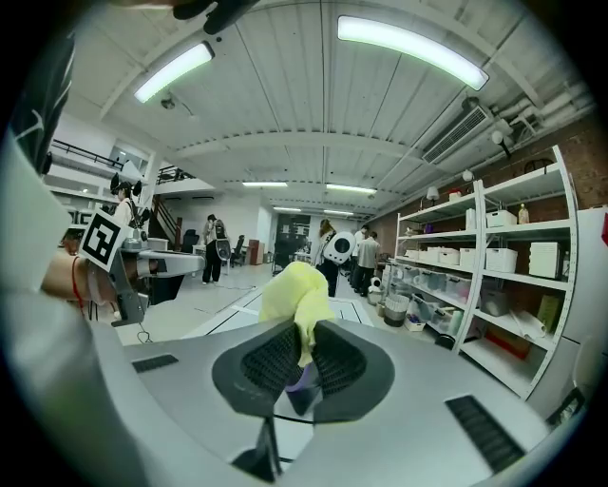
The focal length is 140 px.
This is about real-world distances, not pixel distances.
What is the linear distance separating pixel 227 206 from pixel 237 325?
527.2 cm

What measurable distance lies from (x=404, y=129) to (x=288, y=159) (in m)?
2.355

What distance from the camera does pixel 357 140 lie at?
195.7 centimetres

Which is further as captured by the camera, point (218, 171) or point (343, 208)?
point (343, 208)

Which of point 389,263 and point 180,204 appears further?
point 180,204

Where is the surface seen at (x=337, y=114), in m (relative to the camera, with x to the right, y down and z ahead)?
(0.444, -1.868, 1.594)

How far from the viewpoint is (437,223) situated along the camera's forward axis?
2282 millimetres

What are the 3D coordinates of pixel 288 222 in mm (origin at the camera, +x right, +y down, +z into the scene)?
(-655, -855, 5093)

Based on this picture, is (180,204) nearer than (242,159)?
No

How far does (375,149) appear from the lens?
6.396 ft

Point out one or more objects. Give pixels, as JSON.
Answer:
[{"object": "yellow cloth", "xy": [295, 294]}]

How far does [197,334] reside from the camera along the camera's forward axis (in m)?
0.329

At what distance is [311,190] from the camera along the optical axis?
181.91 inches

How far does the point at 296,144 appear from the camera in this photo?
2.095m

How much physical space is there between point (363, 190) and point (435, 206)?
1804 millimetres

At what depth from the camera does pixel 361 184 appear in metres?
3.707

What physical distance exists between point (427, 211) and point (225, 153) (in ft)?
13.961

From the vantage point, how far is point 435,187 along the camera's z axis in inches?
71.58
